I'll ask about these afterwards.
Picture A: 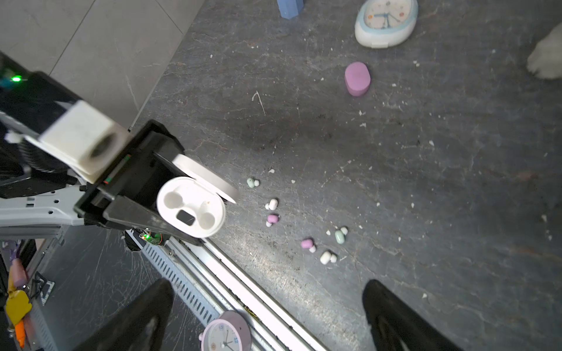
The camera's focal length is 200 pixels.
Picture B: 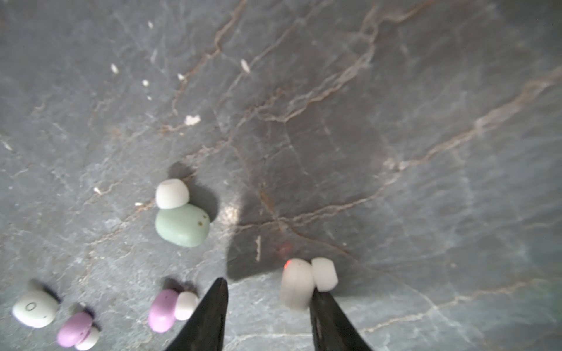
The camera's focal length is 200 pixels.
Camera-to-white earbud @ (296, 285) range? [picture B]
Looks like 86 millimeters.
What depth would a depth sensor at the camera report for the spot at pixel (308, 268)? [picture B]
The depth is 88 millimeters.
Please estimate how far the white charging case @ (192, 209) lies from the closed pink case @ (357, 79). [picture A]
I'd say 370 millimeters.
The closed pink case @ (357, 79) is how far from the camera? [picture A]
That's 375 millimeters.
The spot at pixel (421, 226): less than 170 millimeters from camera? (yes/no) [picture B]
yes
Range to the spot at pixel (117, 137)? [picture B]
81 millimeters from the camera.
